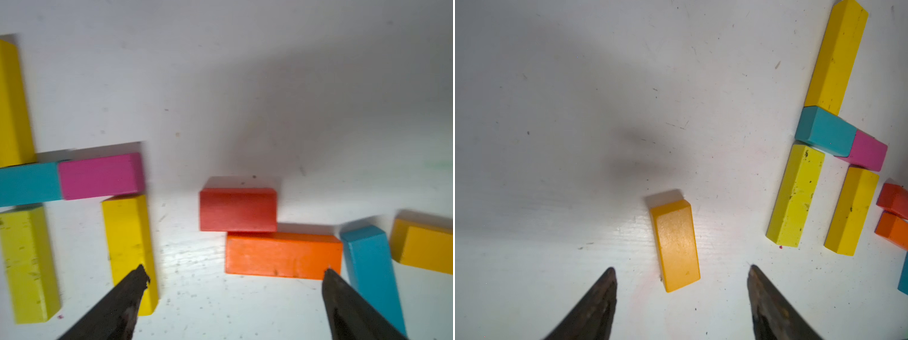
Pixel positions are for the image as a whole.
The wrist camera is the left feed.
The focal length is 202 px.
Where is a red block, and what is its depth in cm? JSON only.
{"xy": [238, 209], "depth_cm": 15.5}
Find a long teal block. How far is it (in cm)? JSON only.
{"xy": [367, 257], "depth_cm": 15.5}
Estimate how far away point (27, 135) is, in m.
0.16
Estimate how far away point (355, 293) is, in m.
0.08
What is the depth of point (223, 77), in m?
0.16
